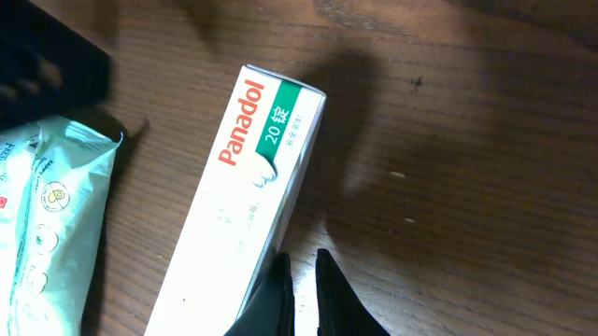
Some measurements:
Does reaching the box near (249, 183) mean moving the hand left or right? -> left
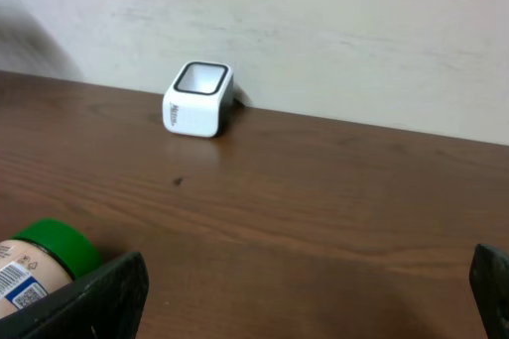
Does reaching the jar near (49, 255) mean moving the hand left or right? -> left
